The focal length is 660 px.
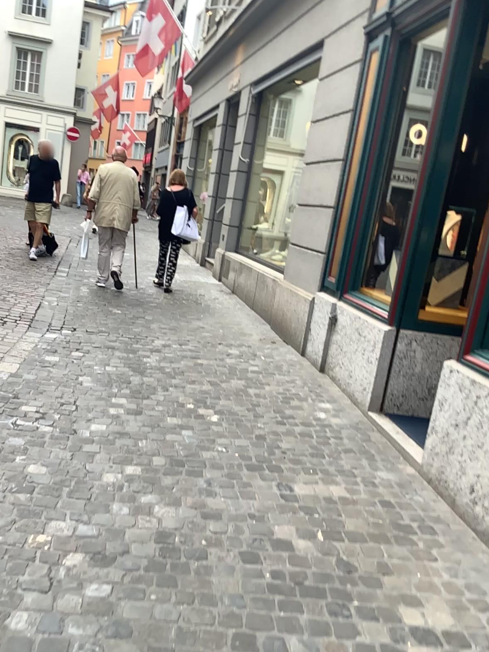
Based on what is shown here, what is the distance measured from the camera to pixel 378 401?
4540 mm

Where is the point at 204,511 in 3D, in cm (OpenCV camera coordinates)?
(-18, 81, 288)

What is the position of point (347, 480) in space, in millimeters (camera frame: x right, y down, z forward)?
(537, 803, 3453)

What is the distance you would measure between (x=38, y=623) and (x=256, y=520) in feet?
3.66

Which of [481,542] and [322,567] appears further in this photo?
[481,542]

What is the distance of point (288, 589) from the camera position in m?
2.39

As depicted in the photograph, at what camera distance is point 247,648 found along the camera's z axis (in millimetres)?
2038

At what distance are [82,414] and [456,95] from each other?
294 centimetres

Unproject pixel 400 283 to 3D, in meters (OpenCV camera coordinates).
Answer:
(1.07, -0.29, 4.58)

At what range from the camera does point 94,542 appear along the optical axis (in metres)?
2.48

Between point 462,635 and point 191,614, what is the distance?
942 millimetres

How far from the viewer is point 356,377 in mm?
5015

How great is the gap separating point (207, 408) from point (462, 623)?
222 cm

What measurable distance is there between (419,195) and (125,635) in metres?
3.37

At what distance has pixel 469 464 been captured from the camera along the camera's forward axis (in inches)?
125

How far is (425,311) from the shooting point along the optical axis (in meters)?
4.40

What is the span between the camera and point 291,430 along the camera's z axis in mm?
4085

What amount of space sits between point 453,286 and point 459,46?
144 cm

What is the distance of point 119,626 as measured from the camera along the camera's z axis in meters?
2.04
